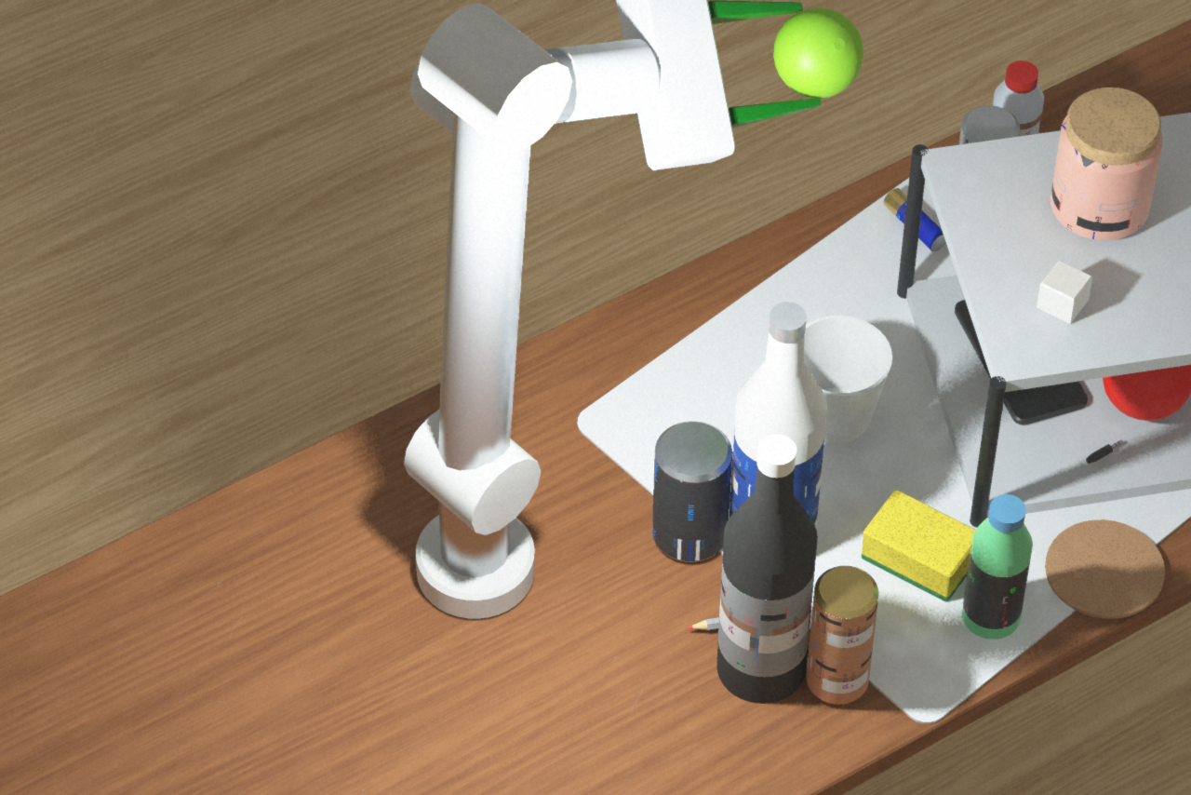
<question>Guess how far the coaster seen at (1104, 569) is from the lens. [metres] Just the number.</question>
<answer>3.19</answer>
<question>Guess how far the plug seen at (1102, 452) is from the lens. [metres] Just the number.</question>
<answer>3.25</answer>
<question>Guess how far the jar seen at (1106, 164) is from the lens. [metres] Just the number.</question>
<answer>3.10</answer>
<question>Guess how far the spot at (935, 368) is from the lens. [metres] Just the number.</question>
<answer>3.32</answer>
<question>Guess how far the spot at (1025, 63) is from the lens. [metres] Just the number.</question>
<answer>3.43</answer>
<question>Guess how far the can seen at (842, 634) is from the lens. [metres] Just the number.</question>
<answer>3.02</answer>
